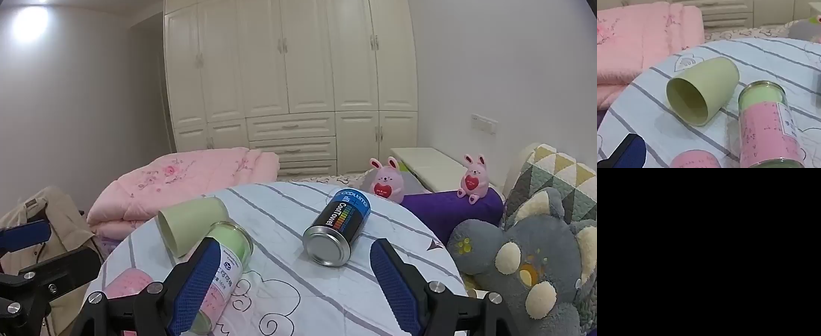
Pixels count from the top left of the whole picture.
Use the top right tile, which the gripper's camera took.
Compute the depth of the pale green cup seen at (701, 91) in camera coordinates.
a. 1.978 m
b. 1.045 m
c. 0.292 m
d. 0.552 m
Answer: c. 0.292 m
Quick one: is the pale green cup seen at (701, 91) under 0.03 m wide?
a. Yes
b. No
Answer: b. No
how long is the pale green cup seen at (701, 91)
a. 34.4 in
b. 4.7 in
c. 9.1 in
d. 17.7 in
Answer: b. 4.7 in
